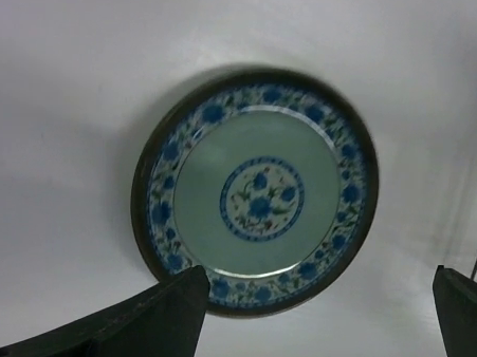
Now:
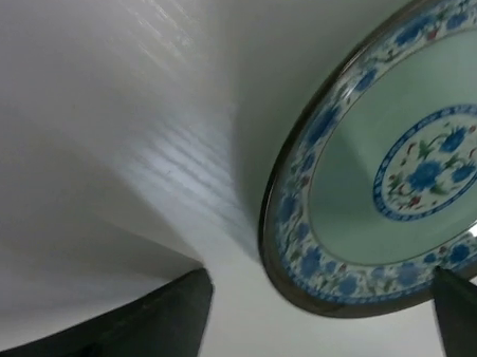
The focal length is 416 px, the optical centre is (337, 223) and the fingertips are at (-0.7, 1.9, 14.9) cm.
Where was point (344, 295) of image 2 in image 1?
[262, 300]
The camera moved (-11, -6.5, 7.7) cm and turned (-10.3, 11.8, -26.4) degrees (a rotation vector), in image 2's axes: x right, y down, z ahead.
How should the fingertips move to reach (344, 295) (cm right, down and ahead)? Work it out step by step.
In image 1: (262, 300)
Lens distortion: small
Without the rotation = (262, 300) rotated by (10.3, -11.8, 26.4) degrees = (161, 165)
Shift in x = 161 − 344 = -183 px
Pixels from centre = 161 − 337 = -176 px
Depth = (focal length × move right − pixels from centre × move ahead) / shift = (416 × (-11) − (-176) × 7.7) / (-183) = (-4576 − (-1355.2)) / (-183) = -3220.8 / (-183) = 17.6 cm
Right of the camera = (x − centre x) × depth / focal length = (344 − 337) × 17.6 / 416 = 0.3 cm
Down from the camera = (y − centre y) × depth / focal length = (295 − 223) × 17.6 / 416 = 3.0 cm
From the fingertips = (right, down, depth) − fingertips = (0.3, 3.0, 17.6) − (-0.7, 1.9, 14.9) = (1.0, 1.1, 2.7) cm
If I closed now, would that point be between the fingertips? no
